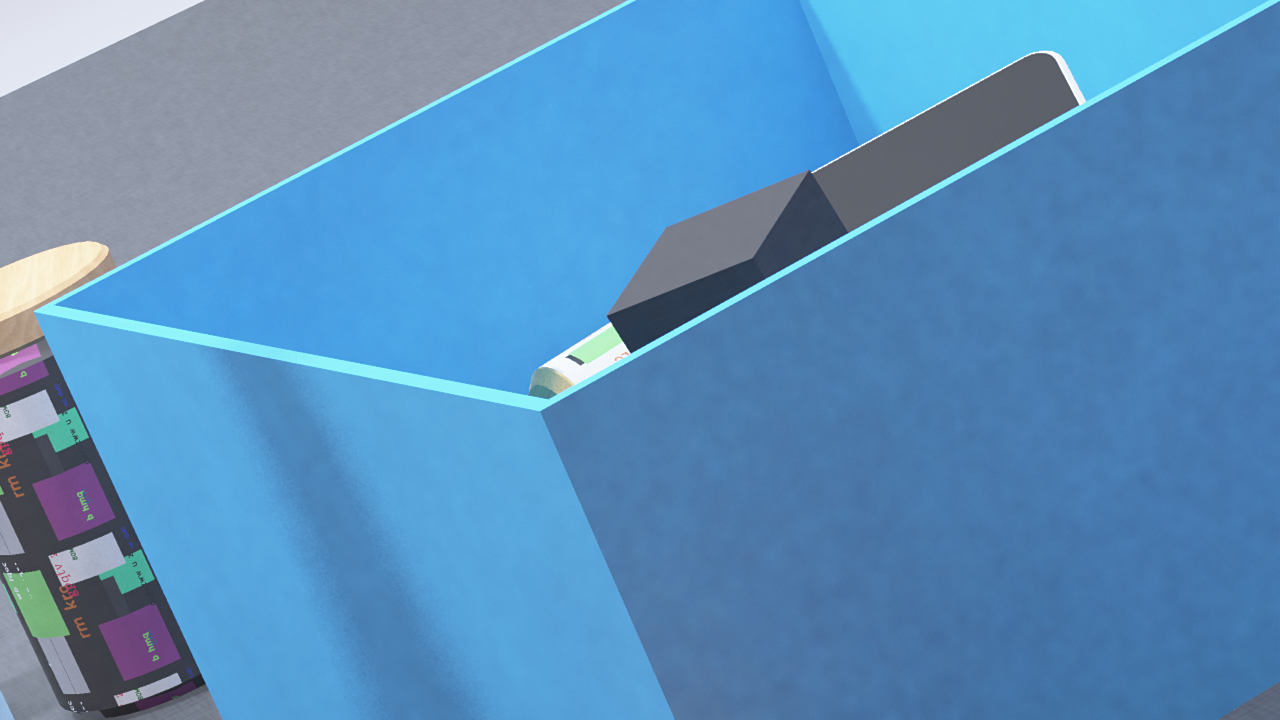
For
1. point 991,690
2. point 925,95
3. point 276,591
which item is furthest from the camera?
point 925,95

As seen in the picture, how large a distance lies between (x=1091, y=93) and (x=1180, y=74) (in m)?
0.241

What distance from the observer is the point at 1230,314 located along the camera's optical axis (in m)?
1.356

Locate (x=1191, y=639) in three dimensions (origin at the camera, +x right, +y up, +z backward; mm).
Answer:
(150, -76, -1359)

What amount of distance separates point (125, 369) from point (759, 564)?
0.336m

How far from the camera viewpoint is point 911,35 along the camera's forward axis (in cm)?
167.4

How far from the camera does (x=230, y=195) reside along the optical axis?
100.52 inches

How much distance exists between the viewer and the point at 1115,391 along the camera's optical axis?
134.2cm

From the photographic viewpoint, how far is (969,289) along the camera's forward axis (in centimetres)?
132.1

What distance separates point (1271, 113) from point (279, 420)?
30.7 cm

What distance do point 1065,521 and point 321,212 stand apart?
1.325ft

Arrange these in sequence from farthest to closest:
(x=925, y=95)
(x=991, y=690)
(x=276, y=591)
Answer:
(x=925, y=95) > (x=276, y=591) > (x=991, y=690)

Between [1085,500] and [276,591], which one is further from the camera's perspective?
[276,591]

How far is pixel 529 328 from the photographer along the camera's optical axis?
1.700 metres

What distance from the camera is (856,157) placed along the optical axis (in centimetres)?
148.7

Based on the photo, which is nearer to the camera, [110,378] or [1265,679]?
[1265,679]

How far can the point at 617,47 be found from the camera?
5.600ft

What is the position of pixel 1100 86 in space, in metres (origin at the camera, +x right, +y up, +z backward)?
(0.146, 0.086, -1.578)

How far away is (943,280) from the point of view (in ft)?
4.322

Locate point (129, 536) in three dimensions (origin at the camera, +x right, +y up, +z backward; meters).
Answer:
(-0.179, -0.062, -1.752)

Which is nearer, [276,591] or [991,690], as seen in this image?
[991,690]

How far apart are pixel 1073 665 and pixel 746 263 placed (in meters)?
0.140

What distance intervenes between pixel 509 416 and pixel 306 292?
384mm
